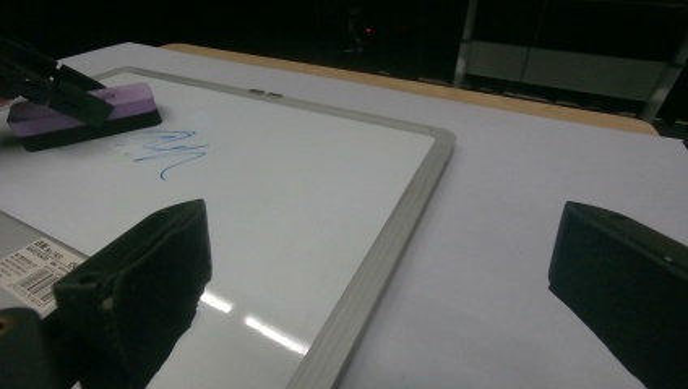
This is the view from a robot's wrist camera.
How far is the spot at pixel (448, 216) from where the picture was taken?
Approximately 23.8 cm.
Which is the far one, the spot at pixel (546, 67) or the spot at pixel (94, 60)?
The spot at pixel (546, 67).
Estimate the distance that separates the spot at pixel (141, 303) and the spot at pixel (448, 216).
Approximately 20.7 cm.
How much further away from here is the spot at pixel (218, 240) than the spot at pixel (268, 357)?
Approximately 5.7 cm.
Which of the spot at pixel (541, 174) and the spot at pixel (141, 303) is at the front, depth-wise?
The spot at pixel (141, 303).
